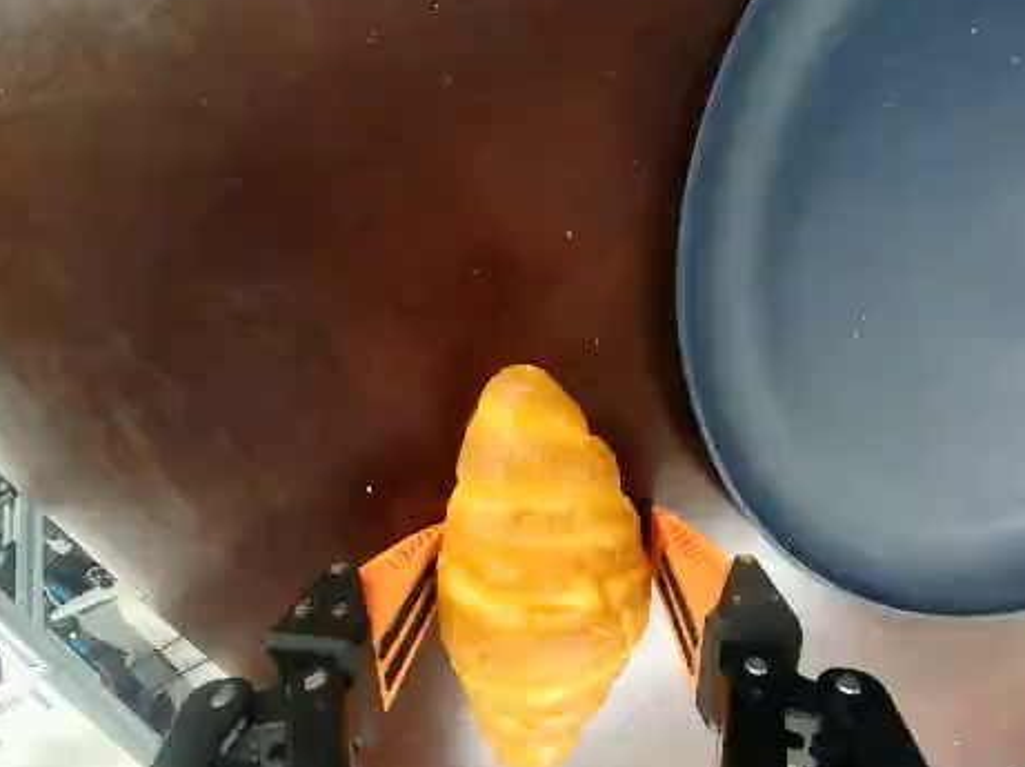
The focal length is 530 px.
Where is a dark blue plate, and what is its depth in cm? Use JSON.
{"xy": [959, 225], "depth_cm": 17.2}
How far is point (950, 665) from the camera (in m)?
0.23
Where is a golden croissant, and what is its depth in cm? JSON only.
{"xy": [543, 576], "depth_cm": 14.8}
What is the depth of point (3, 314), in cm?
15.2
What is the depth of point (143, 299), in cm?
15.5
